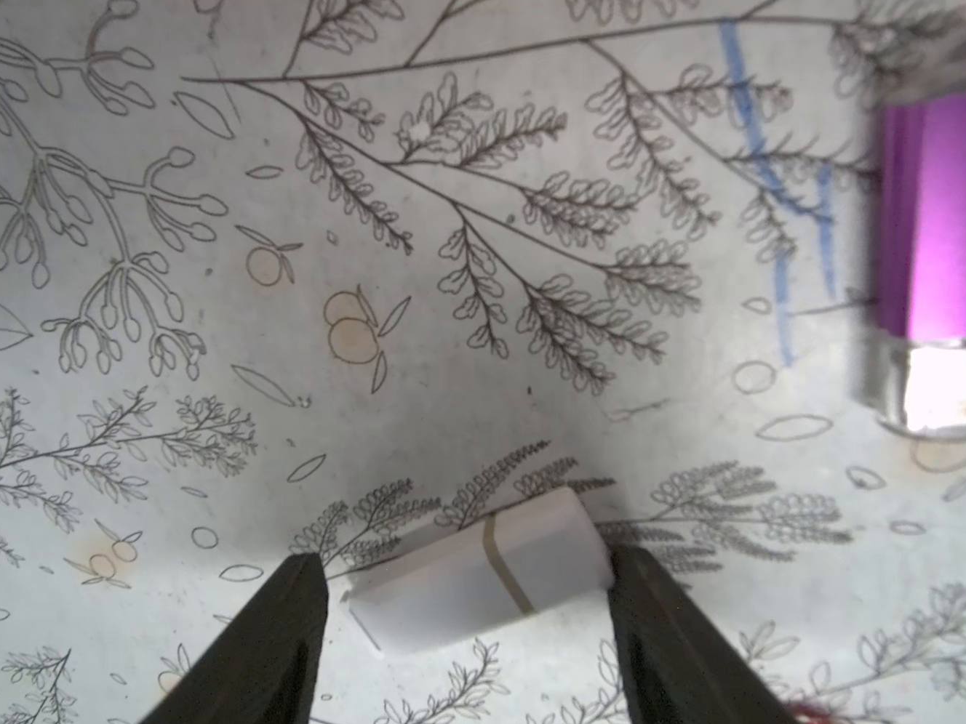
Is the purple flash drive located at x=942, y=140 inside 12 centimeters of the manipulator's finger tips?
yes

